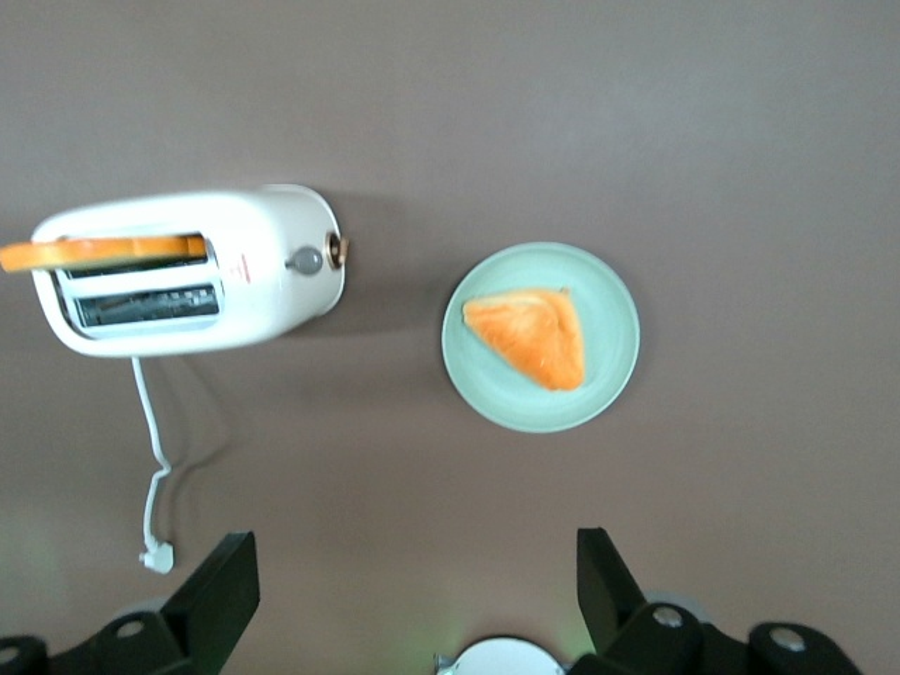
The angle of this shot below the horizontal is 74°.
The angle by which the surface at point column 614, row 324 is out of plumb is 77°.
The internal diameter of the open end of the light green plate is 0.18 m.
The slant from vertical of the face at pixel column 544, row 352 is 70°.
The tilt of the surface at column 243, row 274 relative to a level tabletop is 1°.
